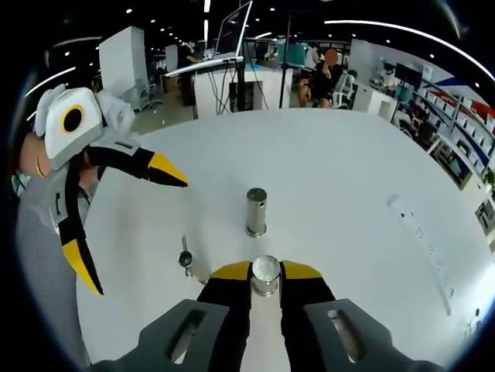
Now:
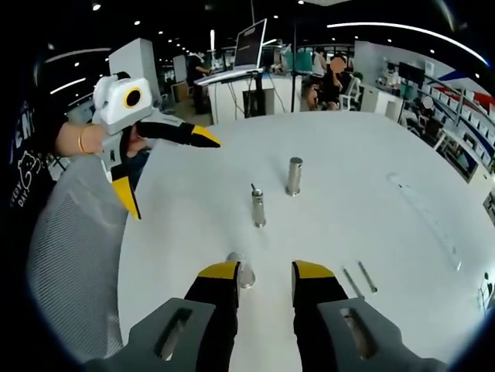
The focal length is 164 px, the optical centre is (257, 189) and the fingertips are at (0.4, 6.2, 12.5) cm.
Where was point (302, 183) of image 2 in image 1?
[268, 218]
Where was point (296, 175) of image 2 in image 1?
[259, 215]
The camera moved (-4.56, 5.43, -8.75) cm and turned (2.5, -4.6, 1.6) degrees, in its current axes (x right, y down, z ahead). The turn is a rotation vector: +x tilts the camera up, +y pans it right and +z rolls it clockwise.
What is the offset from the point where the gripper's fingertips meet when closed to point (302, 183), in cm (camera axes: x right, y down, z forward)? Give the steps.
Same point in image 1: (268, 218)
Lens distortion: small
Corrected for the turn = (268, 218) rotated by (-2.5, 4.6, -1.6) degrees = (282, 225)
Parallax in y = 225 - 183 = 42 px
Pixels from centre = 225 - 189 = 36 px
Depth = (focal length * move down - pixels from centre * move ahead) / parallax = (164 * 5.43 - 36 * (-8.75)) / 42 = (890.52 - (-315)) / 42 = 1205.52 / 42 = 28.7 cm
Right of the camera = (x - centre x) * depth / focal length = (302 - 257) * 28.7 / 164 = 7.9 cm
Down from the camera = (y - centre y) * depth / focal length = (183 - 189) * 28.7 / 164 = -1.0 cm
From the fingertips = (right, down, depth) - fingertips = (7.9, -1.0, 28.7) - (0.4, 6.2, 12.5) = (7.5, -7.2, 16.2) cm
Between the fingers? no
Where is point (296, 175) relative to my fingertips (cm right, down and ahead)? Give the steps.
Same point in image 1: (259, 215)
Lens distortion: small
Corrected for the turn = (259, 215) rotated by (-2.5, 4.6, -1.6) degrees = (273, 222)
Parallax in y = 222 - 175 = 47 px
Pixels from centre = 222 - 189 = 33 px
Depth = (focal length * move down - pixels from centre * move ahead) / parallax = (164 * 5.43 - 33 * (-8.75)) / 47 = (890.52 - (-288.75)) / 47 = 1179.27 / 47 = 25.1 cm
Right of the camera = (x - centre x) * depth / focal length = (296 - 257) * 25.1 / 164 = 6.0 cm
Down from the camera = (y - centre y) * depth / focal length = (175 - 189) * 25.1 / 164 = -2.1 cm
From the fingertips = (right, down, depth) - fingertips = (6.0, -2.1, 25.1) - (0.4, 6.2, 12.5) = (5.6, -8.3, 12.6) cm
Between the fingers? no
